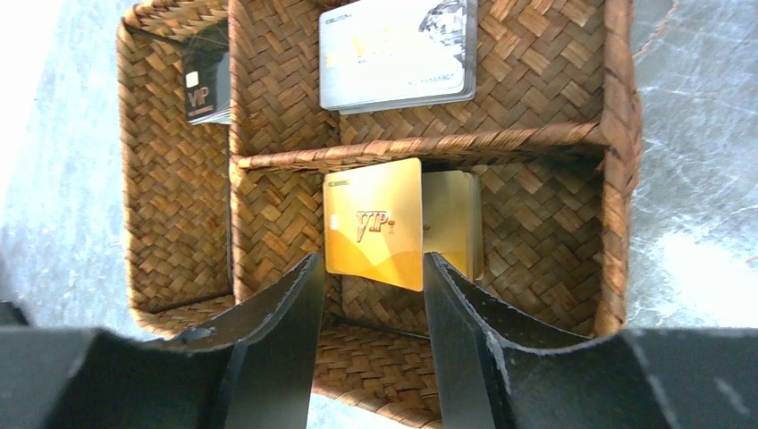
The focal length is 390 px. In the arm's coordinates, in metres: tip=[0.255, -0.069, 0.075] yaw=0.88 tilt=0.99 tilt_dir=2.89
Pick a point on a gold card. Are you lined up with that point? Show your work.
Gold card: pixel (374, 223)
Spot straight below the gripper: (410, 252)
Error right in the picture ≈ -0.022 m
Error up in the picture ≈ 0.011 m
Picture right, in the arm's axes = (cos(yaw), sin(yaw)) = (cos(0.88), sin(0.88)) = (0.637, 0.771)
Picture up, in the arm's axes = (-sin(yaw), cos(yaw)) = (-0.771, 0.637)
Move = error right × picture right + error up × picture up = -0.022 × (0.637, 0.771) + 0.011 × (-0.771, 0.637) = (-0.022, -0.010) m
New position = tip + move = (0.255, -0.069) + (-0.022, -0.010) = (0.233, -0.079) m
Length of the move = √((-0.022)² + (-0.010)²) = 0.024 m
Lined up (within 0.02 m)? 0.024 ≥ 0.02, so no
